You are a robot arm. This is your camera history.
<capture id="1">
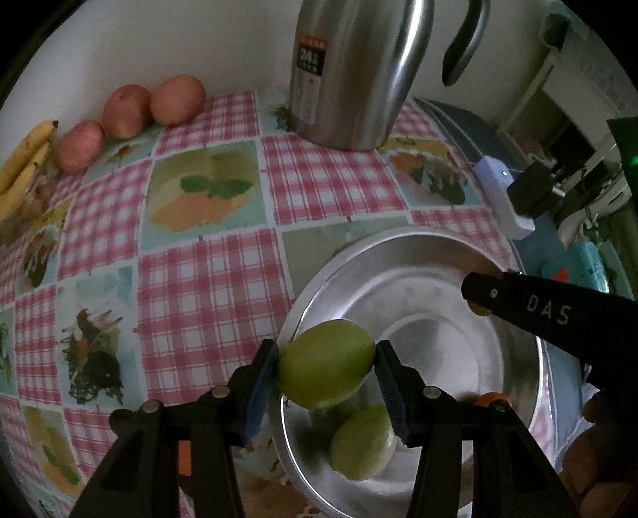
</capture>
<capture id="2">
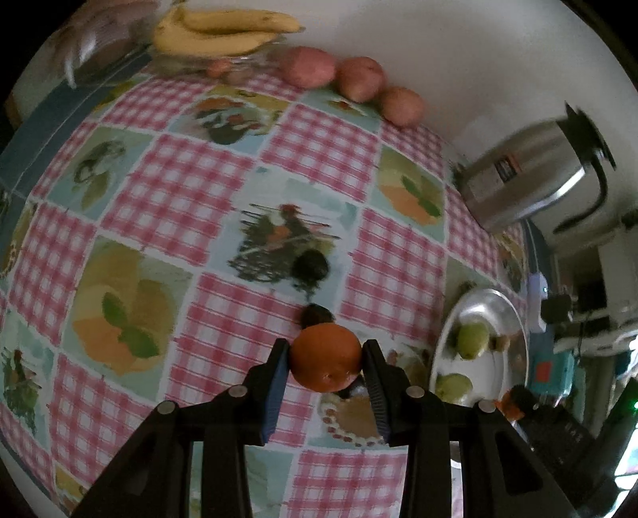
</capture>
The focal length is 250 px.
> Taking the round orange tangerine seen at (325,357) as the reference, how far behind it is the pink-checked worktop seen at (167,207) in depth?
8.0 centimetres
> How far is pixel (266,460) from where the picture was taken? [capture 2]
16.3 centimetres
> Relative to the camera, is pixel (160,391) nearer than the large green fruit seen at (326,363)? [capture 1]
no
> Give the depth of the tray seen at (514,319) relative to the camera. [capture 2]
27.5 centimetres
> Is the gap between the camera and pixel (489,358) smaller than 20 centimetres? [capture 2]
no
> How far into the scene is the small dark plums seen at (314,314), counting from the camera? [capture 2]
18.8 centimetres
